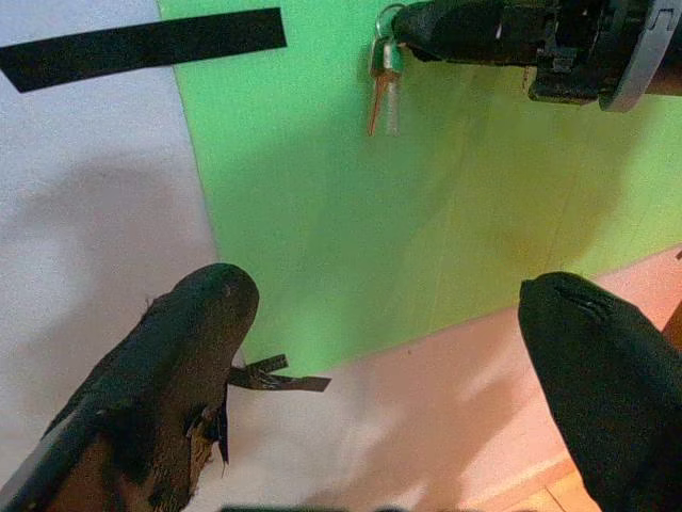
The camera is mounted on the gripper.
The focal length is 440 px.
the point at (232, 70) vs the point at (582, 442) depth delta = 13.0 cm.
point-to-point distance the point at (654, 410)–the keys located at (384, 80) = 20.7 cm.
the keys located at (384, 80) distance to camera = 22.9 cm.
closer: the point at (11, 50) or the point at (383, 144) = The point at (11, 50).
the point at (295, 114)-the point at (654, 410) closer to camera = The point at (654, 410).
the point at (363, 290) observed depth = 32.7 cm.
